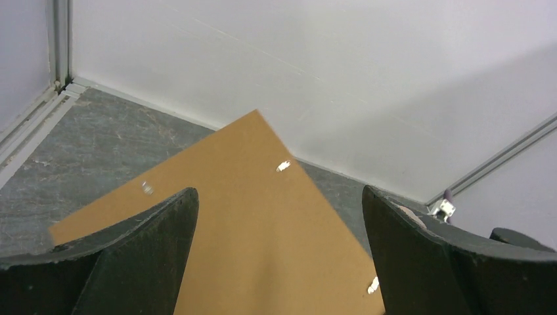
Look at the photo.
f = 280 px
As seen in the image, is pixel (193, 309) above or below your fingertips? Below.
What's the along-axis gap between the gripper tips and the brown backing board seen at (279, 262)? 1.6in.
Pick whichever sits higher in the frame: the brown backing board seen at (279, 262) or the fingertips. The fingertips.
